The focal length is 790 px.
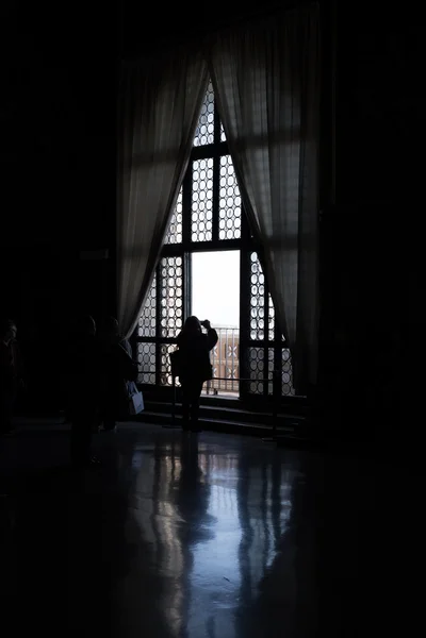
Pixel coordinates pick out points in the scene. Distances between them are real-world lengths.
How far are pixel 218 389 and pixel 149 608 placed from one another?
6671 mm

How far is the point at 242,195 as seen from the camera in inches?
366

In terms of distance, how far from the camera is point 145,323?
1098 centimetres

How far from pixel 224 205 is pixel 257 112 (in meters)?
1.29

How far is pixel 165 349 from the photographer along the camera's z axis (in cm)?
1071

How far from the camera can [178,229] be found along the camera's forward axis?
10.6m

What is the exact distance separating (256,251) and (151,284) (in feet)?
5.80

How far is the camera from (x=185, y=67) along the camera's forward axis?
10016 mm

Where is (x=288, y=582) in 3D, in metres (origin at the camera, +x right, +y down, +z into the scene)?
(0.39, 1.37, 4.09)

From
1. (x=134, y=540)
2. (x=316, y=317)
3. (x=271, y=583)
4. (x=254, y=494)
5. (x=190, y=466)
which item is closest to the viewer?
(x=271, y=583)

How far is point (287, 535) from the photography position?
5.00 metres

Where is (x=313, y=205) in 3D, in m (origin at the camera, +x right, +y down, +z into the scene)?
(1.11, -1.25, 8.69)

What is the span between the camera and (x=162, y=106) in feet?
33.8

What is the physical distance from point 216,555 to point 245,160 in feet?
18.9

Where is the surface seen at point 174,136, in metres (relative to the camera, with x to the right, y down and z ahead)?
(-0.50, -2.34, 10.14)

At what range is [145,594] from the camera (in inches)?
153

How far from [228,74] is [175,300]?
9.74 ft

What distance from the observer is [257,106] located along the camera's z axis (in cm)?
925

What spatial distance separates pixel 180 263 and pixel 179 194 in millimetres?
911

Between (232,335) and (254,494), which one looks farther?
(232,335)

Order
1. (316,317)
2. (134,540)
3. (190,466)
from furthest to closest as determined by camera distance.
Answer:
(316,317), (190,466), (134,540)

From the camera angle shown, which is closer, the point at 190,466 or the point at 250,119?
the point at 190,466

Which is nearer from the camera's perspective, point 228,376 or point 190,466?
point 190,466
